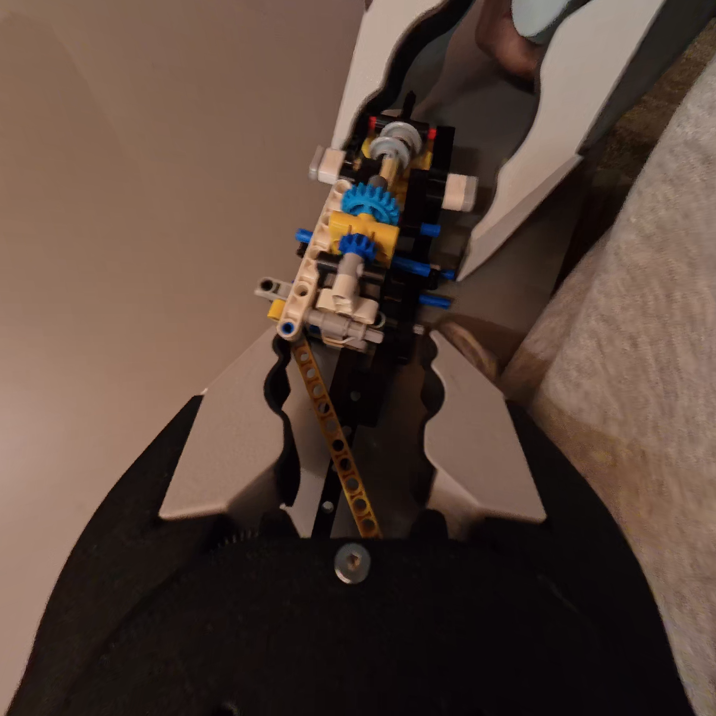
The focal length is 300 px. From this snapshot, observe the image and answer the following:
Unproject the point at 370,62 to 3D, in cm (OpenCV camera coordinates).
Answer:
(0.5, -12.4, 12.6)

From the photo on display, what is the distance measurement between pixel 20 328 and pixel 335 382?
17.4 cm

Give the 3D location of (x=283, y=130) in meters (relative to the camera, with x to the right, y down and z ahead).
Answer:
(-0.044, -0.133, 0.176)

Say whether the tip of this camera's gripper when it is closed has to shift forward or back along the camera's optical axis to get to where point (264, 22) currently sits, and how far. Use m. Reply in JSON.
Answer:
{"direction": "forward", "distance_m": 0.035}

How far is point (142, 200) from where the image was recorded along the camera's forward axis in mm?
171

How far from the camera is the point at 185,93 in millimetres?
181

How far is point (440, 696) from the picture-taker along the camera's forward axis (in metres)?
0.038

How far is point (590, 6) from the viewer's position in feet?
0.305

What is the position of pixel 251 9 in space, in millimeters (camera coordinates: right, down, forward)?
(-67, -220, 189)

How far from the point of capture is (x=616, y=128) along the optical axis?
0.170m

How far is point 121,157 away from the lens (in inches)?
6.91

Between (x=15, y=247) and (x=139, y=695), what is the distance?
0.767 ft

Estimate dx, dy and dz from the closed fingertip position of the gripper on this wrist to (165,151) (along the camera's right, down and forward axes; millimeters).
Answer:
(-113, -106, 23)

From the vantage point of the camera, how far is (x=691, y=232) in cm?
8.4

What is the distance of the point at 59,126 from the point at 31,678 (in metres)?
0.265

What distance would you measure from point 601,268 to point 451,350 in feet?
0.178

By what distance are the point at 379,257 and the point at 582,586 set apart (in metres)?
0.102

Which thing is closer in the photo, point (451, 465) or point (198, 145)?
point (451, 465)

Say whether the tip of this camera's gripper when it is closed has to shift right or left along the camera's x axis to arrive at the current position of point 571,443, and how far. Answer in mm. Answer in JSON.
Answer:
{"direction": "right", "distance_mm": 67}

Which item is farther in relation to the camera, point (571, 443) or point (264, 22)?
point (264, 22)

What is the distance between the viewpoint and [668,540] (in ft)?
0.254

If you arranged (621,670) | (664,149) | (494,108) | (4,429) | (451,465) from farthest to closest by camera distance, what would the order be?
(494,108) → (4,429) → (664,149) → (451,465) → (621,670)

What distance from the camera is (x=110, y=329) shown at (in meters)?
0.160

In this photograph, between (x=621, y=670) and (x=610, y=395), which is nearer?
(x=621, y=670)

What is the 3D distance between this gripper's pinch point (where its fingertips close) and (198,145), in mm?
146

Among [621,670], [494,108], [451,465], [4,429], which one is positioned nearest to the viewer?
[621,670]

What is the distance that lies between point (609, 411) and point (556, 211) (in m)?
0.127
